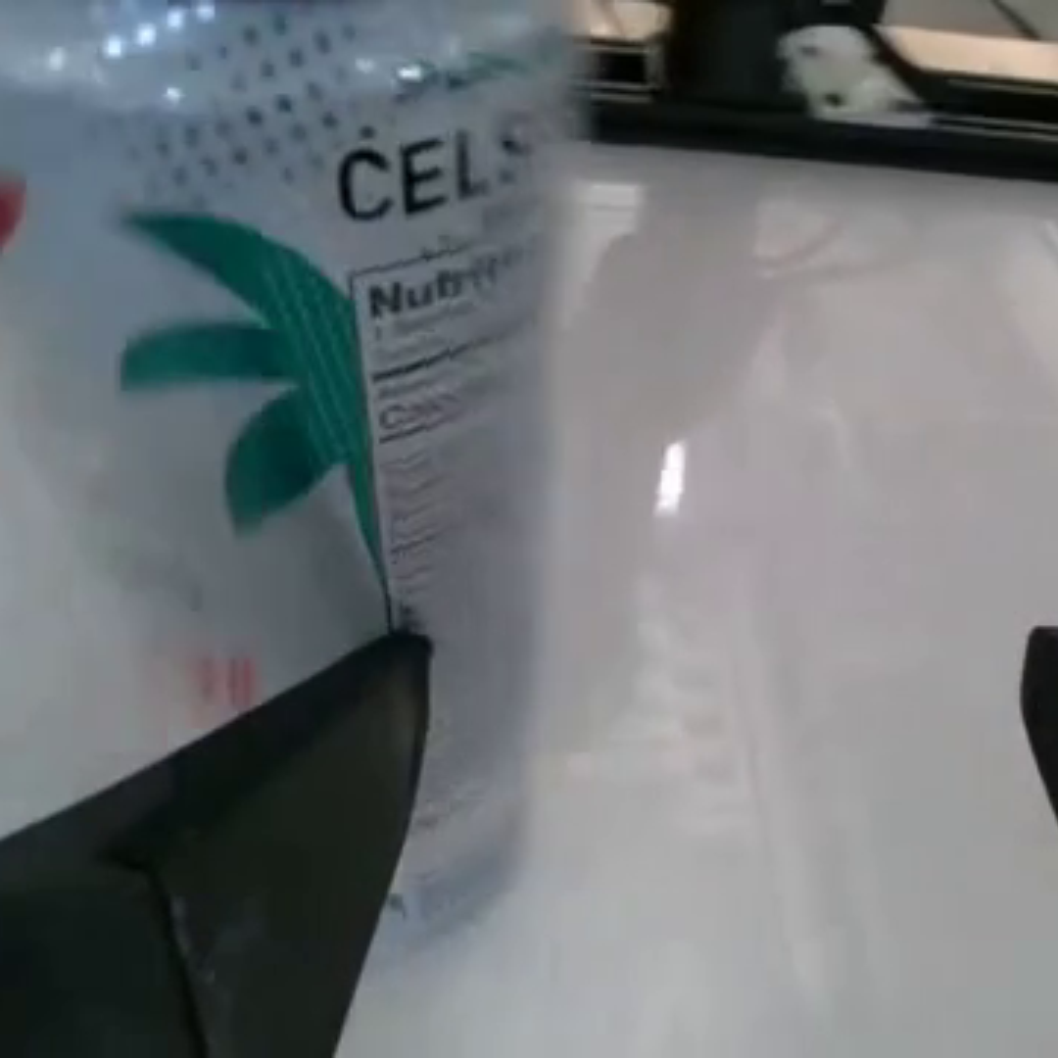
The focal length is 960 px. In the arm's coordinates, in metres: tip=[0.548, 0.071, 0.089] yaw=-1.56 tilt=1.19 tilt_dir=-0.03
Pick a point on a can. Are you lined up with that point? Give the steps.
Can: at (257, 442)
Spot straight below the gripper: (654, 986)
Gap right in the picture ≈ -0.050 m
Gap up in the picture ≈ 0.006 m
Picture right, in the arm's axes = (cos(yaw), sin(yaw)) = (cos(-1.56), sin(-1.56)) = (0.011, -1.000)
Picture up, in the arm's axes = (-sin(yaw), cos(yaw)) = (1.000, 0.011)
Move = gap right × picture right + gap up × picture up = -0.050 × (0.011, -1.000) + 0.006 × (1.000, 0.011) = (0.005, 0.050) m
New position = tip + move = (0.548, 0.071) + (0.005, 0.050) = (0.553, 0.121) m
Distance to move = √(0.005² + 0.050²) = 0.050 m
Lined up (within 0.02 m)? 0.050 ≥ 0.02, so no
